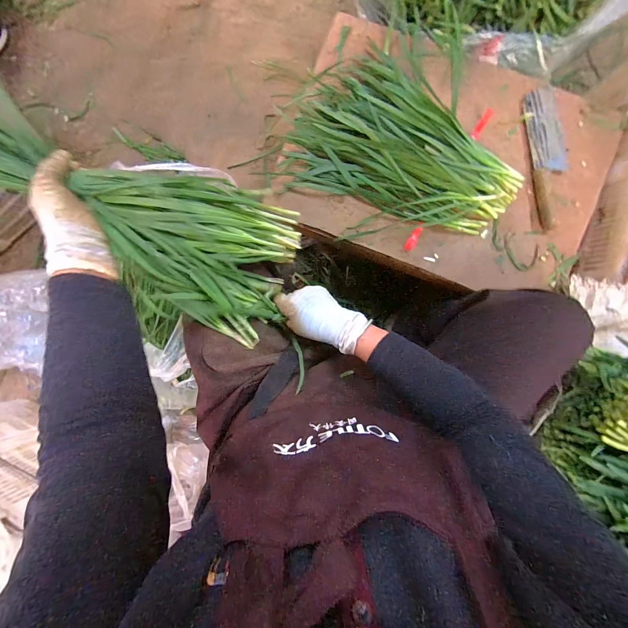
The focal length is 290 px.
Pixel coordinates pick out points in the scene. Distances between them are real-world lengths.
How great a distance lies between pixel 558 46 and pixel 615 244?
16.69 inches

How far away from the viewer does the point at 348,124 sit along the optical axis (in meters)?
0.539

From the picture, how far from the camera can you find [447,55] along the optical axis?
56.9 centimetres

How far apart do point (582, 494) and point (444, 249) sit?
430 mm

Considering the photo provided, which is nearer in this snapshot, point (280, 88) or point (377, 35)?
point (377, 35)

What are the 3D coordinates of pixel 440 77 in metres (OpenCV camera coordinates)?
(0.246, -0.462, 0.574)

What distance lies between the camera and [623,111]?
1.904 feet

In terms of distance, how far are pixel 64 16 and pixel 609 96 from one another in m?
1.589

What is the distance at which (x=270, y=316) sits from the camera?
1.502 feet

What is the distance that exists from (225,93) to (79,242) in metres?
0.895

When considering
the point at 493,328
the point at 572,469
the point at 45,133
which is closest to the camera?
the point at 572,469

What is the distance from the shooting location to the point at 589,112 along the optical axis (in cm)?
57.2

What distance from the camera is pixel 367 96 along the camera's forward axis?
0.544 m

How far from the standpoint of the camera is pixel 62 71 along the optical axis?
0.981 m

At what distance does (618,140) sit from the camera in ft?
1.836

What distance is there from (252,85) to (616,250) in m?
1.058

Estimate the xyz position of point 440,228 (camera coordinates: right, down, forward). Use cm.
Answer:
(24.2, -16.2, 56.2)

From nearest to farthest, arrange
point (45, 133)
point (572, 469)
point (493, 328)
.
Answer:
point (572, 469) < point (493, 328) < point (45, 133)

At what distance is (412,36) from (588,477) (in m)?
0.812

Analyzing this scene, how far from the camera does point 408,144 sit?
1.685ft

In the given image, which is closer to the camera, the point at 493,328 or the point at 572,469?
the point at 572,469

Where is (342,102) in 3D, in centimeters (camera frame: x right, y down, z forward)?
(5.4, -40.0, 55.5)

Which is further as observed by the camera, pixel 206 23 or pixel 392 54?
pixel 206 23
